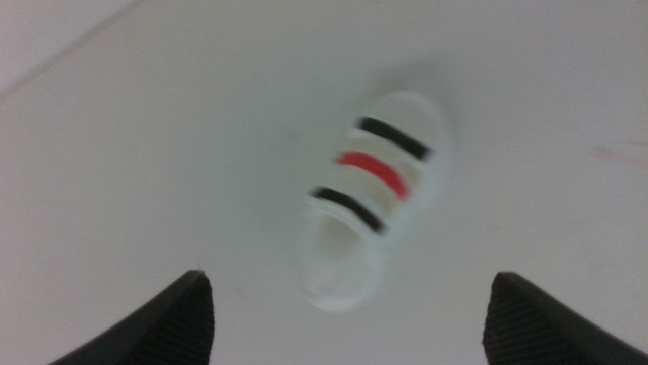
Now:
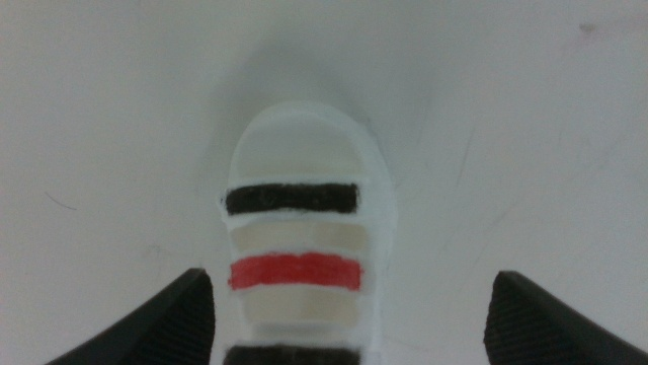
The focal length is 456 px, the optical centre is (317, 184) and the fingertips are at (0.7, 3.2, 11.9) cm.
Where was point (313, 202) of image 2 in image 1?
[404, 144]
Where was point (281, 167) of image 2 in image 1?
[397, 122]
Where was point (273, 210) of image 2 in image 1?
[382, 137]
